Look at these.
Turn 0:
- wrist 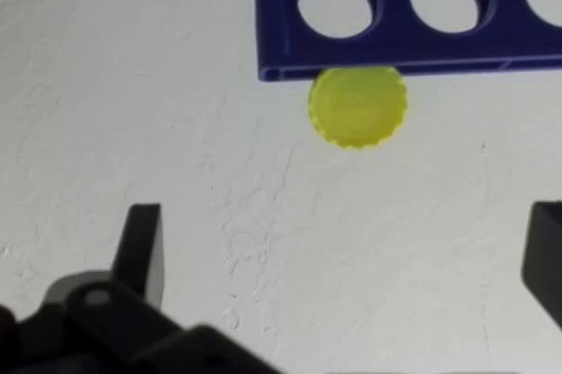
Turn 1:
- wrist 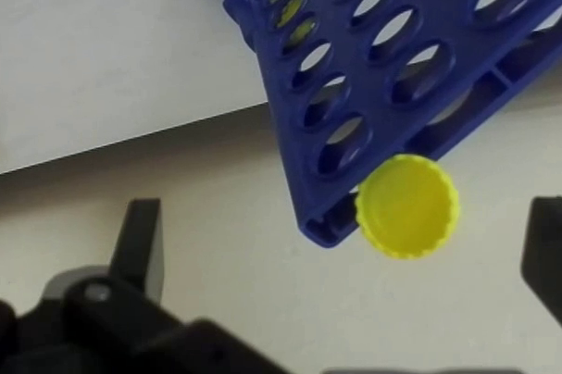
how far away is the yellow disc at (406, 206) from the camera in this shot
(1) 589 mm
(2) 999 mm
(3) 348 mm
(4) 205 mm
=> 4
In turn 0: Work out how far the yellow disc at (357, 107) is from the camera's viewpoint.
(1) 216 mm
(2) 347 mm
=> 1
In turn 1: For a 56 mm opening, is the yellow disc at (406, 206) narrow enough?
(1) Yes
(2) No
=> 1
